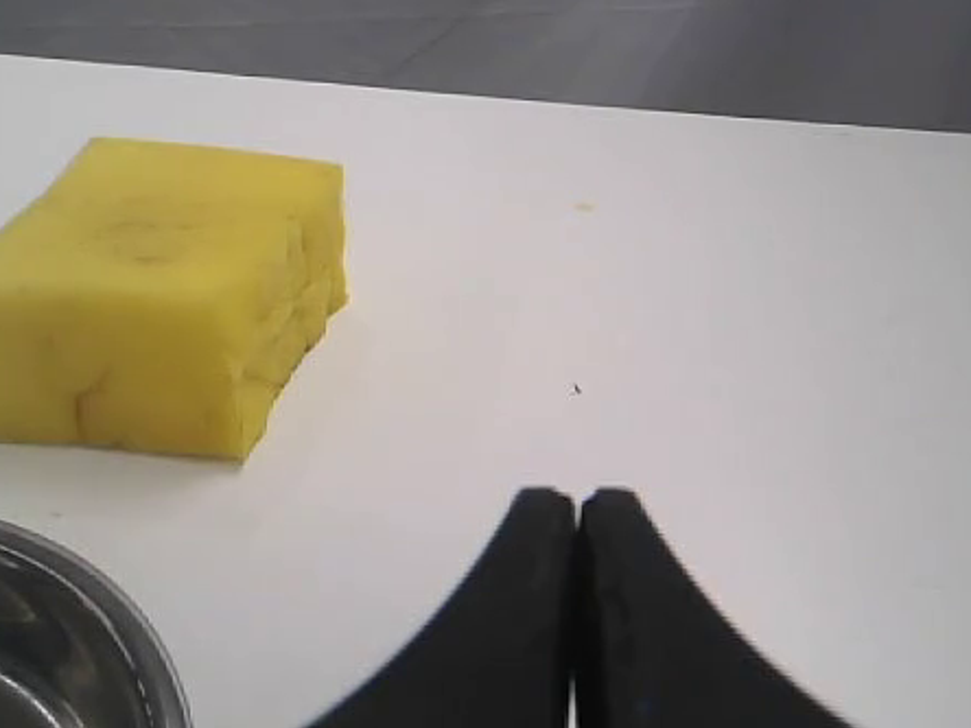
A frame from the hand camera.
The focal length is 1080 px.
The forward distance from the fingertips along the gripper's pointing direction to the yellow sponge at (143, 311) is 24.2 centimeters.
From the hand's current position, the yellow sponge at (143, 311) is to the left.
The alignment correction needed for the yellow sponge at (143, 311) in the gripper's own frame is 13.9 centimeters left and 5.0 centimeters down.
